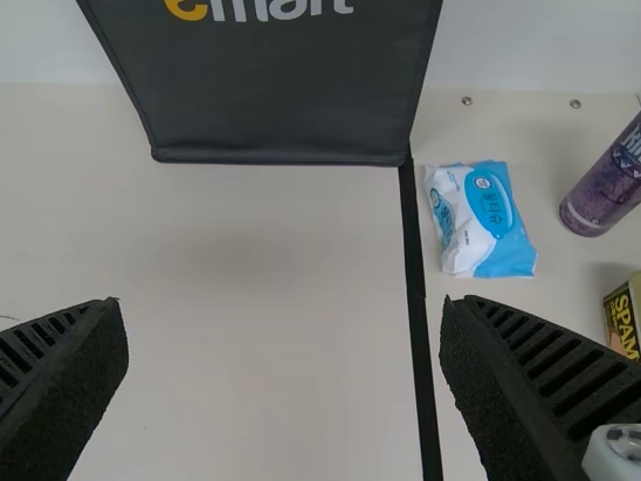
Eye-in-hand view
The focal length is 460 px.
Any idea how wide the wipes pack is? Just about 8.1 centimeters.
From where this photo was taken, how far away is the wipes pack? The camera is 44.2 centimeters from the wipes pack.
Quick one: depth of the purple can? About 40.5 centimeters from the camera.
